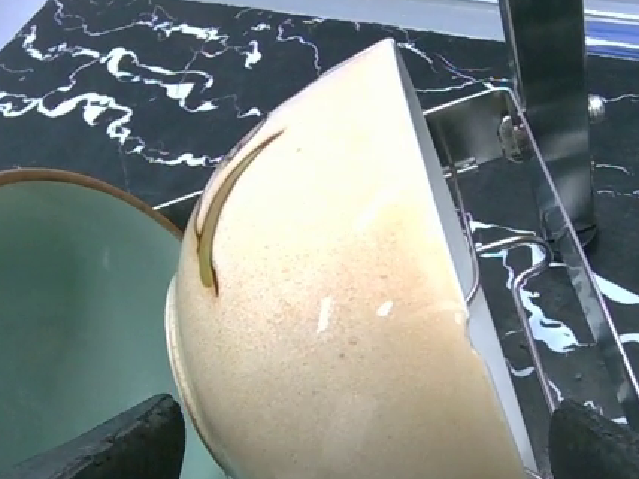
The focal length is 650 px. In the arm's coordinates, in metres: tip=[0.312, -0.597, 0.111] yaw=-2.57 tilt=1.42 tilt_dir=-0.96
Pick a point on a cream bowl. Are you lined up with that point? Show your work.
Cream bowl: pixel (341, 367)
Where the gripper would land if lowered vertically: (364, 409)
Gap right in the image: about 0.010 m, after correcting for the viewing angle (in raw pixels, the point is left of the landing spot)
Gap up in the image: about -0.014 m, after correcting for the viewing angle (in raw pixels, the point is above the landing spot)
Image right, in the arm's axes = (cos(yaw), sin(yaw)) = (cos(-2.57), sin(-2.57)) = (-0.841, -0.541)
Image up, in the arm's axes = (-sin(yaw), cos(yaw)) = (0.541, -0.841)
Move = gap right * image right + gap up * image up = 0.010 * (-0.841, -0.541) + (-0.014) * (0.541, -0.841) = (-0.016, 0.006) m
Goal = tip + move = (0.312, -0.597) + (-0.016, 0.006) = (0.296, -0.591) m
Distance to move = sqrt((-0.016)^2 + 0.006^2) = 0.017 m
Lined up (within 0.02 m)? 0.017 < 0.02, so yes
